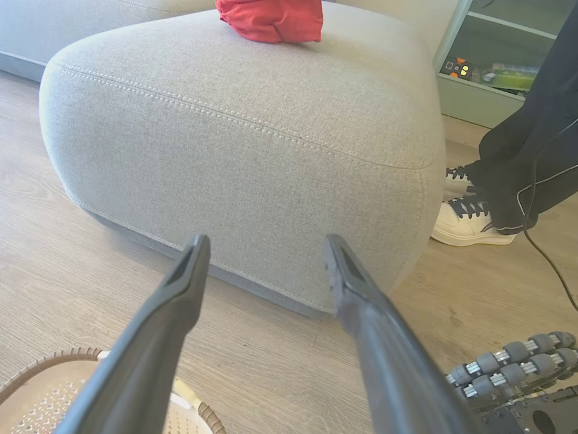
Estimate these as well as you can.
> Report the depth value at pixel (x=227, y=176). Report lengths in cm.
33.9 cm.
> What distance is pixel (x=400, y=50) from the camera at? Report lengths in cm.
54.7 cm.
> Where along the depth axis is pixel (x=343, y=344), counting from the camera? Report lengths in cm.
52.1 cm.
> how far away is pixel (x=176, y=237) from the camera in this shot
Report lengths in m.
0.440 m.
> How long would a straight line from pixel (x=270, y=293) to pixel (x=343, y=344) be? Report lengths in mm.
171 mm.
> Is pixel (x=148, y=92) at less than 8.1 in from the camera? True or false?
False.
